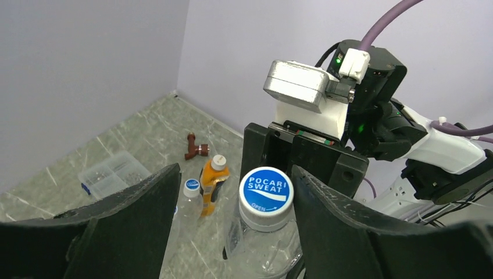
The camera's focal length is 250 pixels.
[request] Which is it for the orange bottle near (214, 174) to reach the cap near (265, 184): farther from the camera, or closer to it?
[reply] closer
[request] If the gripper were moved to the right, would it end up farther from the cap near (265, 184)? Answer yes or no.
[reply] no
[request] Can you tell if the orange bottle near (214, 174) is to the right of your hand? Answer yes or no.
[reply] no
